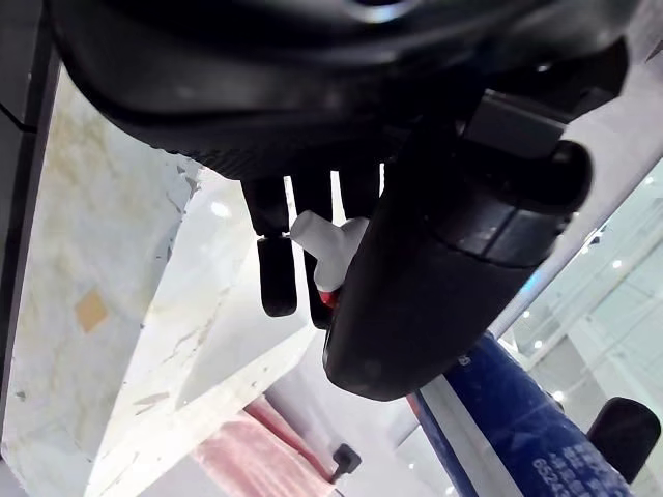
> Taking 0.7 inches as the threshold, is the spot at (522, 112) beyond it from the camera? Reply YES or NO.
YES.
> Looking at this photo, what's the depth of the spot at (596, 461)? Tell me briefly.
Looking through the camera, the spot at (596, 461) is about 2.8 inches away.
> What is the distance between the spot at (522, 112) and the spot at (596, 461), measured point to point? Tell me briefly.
The distance separating the spot at (522, 112) and the spot at (596, 461) is roughly 3.1 inches.
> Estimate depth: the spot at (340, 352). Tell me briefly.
The spot at (340, 352) lies at roughly 3.1 inches from the camera.
